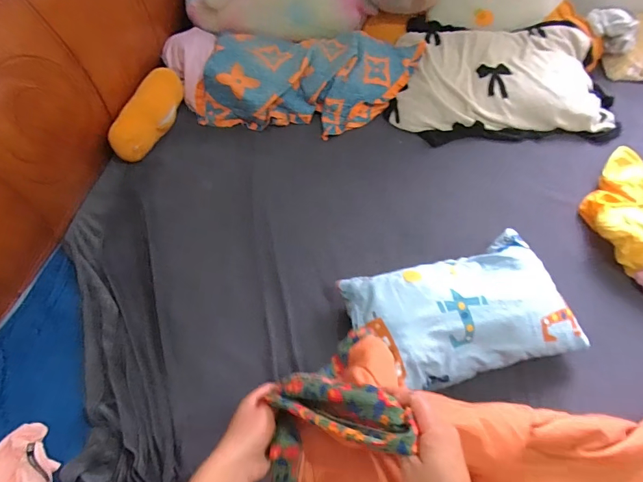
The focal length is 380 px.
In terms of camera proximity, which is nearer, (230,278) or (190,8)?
(230,278)

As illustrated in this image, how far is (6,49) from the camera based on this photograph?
2.366 ft

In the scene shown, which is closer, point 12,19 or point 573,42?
point 12,19

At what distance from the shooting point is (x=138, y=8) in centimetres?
106.6

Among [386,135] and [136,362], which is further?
[386,135]

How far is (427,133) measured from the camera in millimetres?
1100

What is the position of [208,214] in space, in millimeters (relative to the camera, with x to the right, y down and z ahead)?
(-258, -61, 873)

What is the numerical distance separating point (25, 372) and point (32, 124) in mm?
492

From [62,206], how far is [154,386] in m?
0.480

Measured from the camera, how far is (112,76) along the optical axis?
0.987 metres

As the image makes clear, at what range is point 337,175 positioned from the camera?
3.272 ft

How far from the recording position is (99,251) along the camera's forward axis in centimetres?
87.0

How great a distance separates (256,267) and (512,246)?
541 millimetres

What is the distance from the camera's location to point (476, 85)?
110.8 centimetres

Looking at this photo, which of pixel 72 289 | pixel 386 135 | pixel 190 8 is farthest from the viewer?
pixel 190 8

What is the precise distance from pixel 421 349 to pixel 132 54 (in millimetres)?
1059

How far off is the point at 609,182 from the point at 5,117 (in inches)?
52.60

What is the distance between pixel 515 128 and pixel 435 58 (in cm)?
31.6

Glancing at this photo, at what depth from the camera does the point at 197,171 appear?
39.61 inches

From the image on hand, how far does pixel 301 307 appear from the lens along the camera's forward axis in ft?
2.667

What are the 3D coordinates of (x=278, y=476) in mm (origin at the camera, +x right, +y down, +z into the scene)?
(-47, 257, 418)

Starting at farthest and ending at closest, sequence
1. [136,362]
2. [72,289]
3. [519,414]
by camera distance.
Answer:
1. [72,289]
2. [136,362]
3. [519,414]

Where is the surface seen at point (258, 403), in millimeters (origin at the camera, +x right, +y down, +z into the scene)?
(-73, 190, 448)
